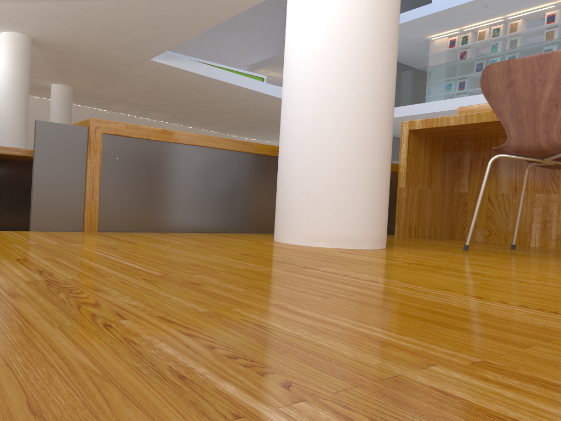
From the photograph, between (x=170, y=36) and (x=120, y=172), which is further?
(x=170, y=36)

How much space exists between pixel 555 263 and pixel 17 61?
7.90 m

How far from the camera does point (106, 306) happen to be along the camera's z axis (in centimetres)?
60

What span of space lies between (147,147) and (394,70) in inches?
38.5

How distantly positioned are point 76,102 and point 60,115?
5.59 feet

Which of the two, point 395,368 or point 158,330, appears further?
point 158,330

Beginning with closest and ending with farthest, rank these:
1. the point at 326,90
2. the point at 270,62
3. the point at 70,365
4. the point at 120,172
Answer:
the point at 70,365 < the point at 326,90 < the point at 120,172 < the point at 270,62

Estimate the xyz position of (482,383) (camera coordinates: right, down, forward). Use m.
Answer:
(0.17, 0.14, 0.40)

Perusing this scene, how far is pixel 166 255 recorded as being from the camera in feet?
3.87

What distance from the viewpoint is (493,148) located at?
181 cm

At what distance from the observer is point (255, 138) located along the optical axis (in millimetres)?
15127

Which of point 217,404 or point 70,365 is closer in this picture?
point 217,404

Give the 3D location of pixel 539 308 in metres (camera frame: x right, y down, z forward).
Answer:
(0.40, 0.15, 0.76)

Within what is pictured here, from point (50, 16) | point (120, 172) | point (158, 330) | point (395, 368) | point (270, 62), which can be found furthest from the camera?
point (270, 62)

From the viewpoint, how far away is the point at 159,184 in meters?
1.93

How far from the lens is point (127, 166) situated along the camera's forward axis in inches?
72.6

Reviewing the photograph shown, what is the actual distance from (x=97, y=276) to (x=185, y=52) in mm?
13962

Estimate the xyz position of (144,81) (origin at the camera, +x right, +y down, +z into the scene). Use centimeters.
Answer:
(-273, -260, 978)

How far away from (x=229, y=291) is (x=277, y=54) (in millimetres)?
15892

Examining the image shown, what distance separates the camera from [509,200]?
2506mm

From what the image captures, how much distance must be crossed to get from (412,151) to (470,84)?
24.9 feet

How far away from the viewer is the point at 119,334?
49 centimetres

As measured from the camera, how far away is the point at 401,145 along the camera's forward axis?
8.22 ft
